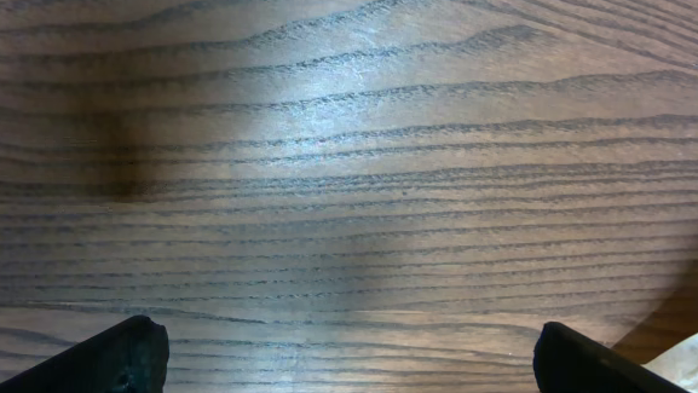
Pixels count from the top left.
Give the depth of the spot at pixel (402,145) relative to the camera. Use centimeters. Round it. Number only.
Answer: 15
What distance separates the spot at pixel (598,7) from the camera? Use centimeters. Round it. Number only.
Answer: 16
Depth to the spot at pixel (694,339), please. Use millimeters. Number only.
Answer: 187
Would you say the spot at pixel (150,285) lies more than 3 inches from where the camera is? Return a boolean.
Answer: True
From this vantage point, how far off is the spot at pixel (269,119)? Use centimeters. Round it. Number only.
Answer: 13
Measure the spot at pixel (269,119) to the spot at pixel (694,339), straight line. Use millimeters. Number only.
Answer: 221
